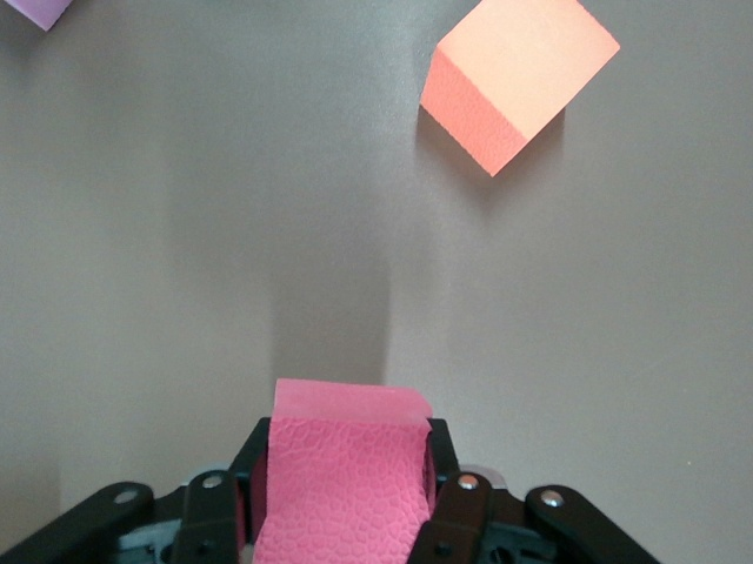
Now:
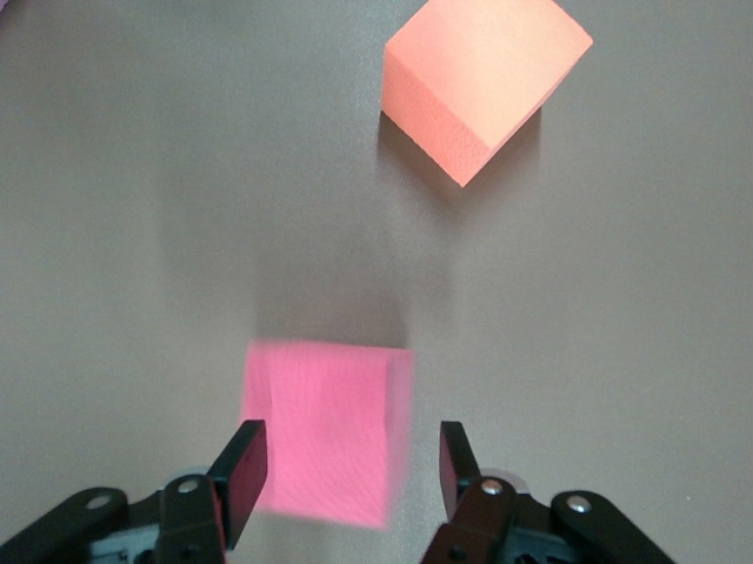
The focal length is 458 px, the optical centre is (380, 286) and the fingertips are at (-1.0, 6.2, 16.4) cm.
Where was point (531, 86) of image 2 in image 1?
[564, 85]
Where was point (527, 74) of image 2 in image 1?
[562, 74]
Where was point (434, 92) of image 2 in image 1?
[479, 88]
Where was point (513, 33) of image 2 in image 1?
[550, 38]
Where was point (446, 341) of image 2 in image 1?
[471, 316]
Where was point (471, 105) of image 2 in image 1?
[511, 100]
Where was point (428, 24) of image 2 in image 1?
[476, 27]
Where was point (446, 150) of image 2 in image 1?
[482, 142]
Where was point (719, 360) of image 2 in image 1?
[721, 339]
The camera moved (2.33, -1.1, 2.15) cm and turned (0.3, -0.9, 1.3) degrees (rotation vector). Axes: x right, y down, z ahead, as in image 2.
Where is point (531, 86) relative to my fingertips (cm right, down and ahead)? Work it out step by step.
Same point in image 1: (564, 85)
Lens distortion: small
With the camera's turn undone = (564, 85) rotated by (-0.3, 0.9, -1.3) degrees = (567, 82)
Shift in x = 567 - 531 = 36 px
Pixels from centre = 567 - 380 = 187 px
Depth = (focal length * move right - pixels from centre * move ahead) / shift = (458 * 2.33 - 187 * 2.15) / 36 = (1067.14 - 402.05) / 36 = 665.09 / 36 = 18.5 cm
Right of the camera = (x - centre x) * depth / focal length = (531 - 380) * 18.5 / 458 = 6.1 cm
Down from the camera = (y - centre y) * depth / focal length = (86 - 286) * 18.5 / 458 = -8.1 cm
Offset = (right, down, depth) - fingertips = (6.1, -8.1, 18.5) - (-1.0, 6.2, 16.4) = (7.1, -14.3, 2.1) cm
Is that point where the fingertips would close? no
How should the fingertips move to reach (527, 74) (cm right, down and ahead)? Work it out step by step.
Same point in image 1: (562, 74)
Lens distortion: small
With the camera's turn undone = (562, 74) rotated by (-0.3, 0.9, -1.3) degrees = (565, 71)
Shift in x = 565 - 527 = 38 px
Pixels from centre = 565 - 380 = 185 px
Depth = (focal length * move right - pixels from centre * move ahead) / shift = (458 * 2.33 - 185 * 2.15) / 38 = (1067.14 - 397.75) / 38 = 669.39 / 38 = 17.6 cm
Right of the camera ~ 5.8 cm
Down from the camera ~ -8.3 cm
Offset = (right, down, depth) - fingertips = (5.8, -8.3, 17.6) - (-1.0, 6.2, 16.4) = (6.8, -14.5, 1.2) cm
Is that point where the fingertips would close? no
